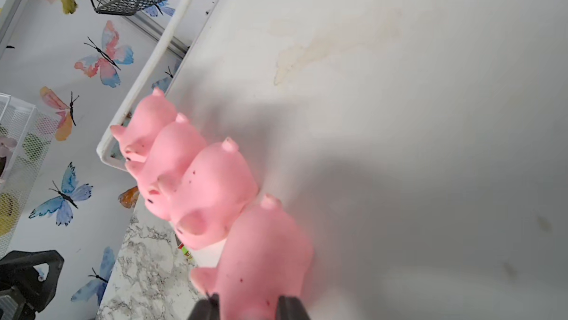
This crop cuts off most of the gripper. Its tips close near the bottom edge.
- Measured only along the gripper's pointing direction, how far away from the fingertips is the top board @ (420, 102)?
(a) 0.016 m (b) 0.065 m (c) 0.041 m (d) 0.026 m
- c
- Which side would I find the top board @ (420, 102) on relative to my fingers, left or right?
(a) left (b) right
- b
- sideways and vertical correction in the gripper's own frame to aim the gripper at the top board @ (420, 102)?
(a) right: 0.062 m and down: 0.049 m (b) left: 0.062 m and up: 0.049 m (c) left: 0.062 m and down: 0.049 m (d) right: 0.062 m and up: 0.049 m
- d
